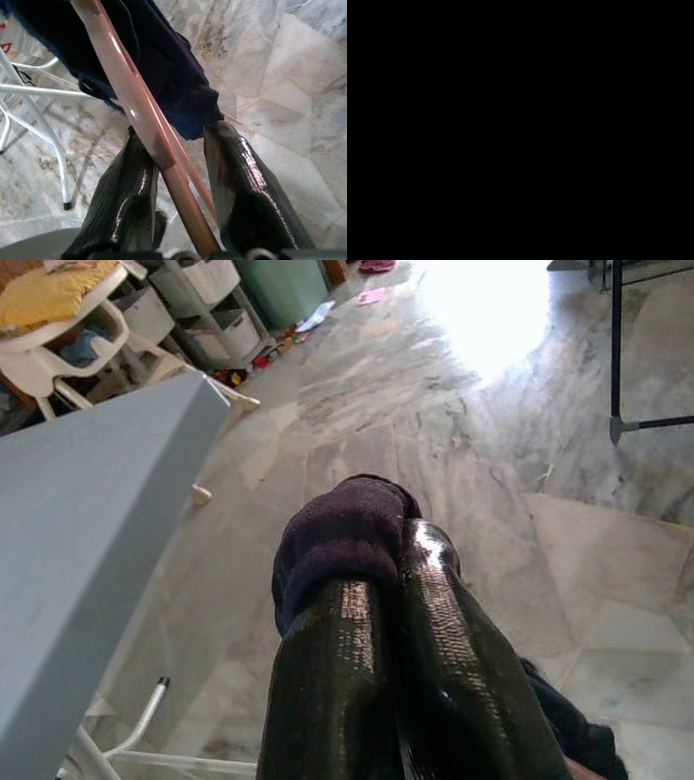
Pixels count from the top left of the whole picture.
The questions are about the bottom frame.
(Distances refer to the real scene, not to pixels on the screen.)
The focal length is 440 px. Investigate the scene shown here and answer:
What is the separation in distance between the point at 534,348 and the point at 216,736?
1.471 meters

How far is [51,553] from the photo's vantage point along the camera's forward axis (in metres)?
0.358

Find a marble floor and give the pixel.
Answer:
[433, 402]

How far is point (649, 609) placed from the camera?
0.844 meters

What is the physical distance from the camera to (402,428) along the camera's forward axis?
1418 mm

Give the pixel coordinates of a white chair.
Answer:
[75, 335]

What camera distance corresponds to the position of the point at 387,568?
0.069 metres

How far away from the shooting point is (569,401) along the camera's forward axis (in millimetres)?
1222

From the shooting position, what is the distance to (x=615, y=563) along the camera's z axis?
3.007 ft

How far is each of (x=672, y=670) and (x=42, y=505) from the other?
1.000 meters

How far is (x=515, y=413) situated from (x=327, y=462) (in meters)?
0.603

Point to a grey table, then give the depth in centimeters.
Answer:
[87, 508], 38.0 centimeters

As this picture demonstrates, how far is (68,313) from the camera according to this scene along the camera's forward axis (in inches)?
49.47

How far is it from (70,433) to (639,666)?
990mm

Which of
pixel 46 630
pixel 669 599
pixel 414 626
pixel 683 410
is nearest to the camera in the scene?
pixel 414 626

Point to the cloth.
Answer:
[574, 726]

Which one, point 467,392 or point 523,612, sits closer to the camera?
point 523,612

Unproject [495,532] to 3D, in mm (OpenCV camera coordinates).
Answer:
(363, 33, 1068)

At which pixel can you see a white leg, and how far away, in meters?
[151,707], 1.084 meters

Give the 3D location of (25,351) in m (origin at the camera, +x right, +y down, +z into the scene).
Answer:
(-0.993, -0.517, 1.332)

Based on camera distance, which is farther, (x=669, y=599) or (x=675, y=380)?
(x=675, y=380)

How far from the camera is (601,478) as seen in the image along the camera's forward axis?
1.043 metres
